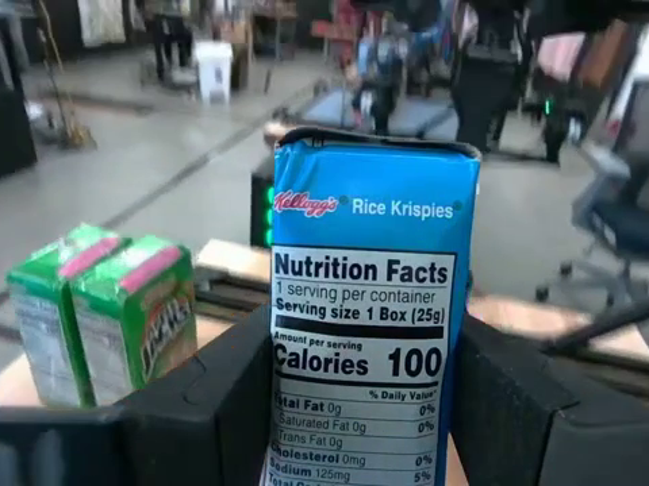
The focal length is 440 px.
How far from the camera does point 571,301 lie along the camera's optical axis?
229.1cm

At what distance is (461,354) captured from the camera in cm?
8.5

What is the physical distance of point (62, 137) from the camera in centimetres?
364.2

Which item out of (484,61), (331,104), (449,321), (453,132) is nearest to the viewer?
(449,321)

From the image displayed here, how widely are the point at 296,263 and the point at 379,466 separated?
0.143ft

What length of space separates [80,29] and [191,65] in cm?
128.2

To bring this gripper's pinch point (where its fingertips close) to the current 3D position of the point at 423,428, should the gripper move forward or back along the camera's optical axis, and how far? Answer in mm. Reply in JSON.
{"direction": "back", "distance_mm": 24}

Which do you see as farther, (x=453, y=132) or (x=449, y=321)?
(x=453, y=132)

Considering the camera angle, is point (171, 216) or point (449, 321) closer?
point (449, 321)

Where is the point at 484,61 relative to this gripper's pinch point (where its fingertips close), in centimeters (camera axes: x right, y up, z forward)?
(19.0, 24.5, 43.4)

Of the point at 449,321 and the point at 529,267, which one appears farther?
the point at 529,267

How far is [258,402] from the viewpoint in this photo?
0.079m

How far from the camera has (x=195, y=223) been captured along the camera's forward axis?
2.730 metres

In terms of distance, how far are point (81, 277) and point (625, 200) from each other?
266.3 cm

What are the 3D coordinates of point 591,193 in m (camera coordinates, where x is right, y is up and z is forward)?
(1.314, 0.243, 2.154)

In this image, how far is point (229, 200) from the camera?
308.1cm

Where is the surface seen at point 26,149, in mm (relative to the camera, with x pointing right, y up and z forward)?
(-2136, 673, 3093)

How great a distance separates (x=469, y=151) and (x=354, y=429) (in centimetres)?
5.8

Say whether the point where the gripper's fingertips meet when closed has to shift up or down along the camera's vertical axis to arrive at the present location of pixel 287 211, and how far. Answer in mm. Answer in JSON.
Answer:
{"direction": "up", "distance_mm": 26}

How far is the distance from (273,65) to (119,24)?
2.016 metres

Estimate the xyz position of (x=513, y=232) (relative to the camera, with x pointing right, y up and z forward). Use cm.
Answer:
(128.0, 6.8, 297.9)

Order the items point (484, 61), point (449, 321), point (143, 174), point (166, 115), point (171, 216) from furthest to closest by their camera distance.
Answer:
point (166, 115) → point (143, 174) → point (171, 216) → point (484, 61) → point (449, 321)

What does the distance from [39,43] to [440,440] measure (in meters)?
4.919

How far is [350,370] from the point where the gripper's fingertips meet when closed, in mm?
26

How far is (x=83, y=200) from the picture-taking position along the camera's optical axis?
2847 millimetres

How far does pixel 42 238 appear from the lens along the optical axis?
240.4 centimetres

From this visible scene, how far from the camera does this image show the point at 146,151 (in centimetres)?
373.3
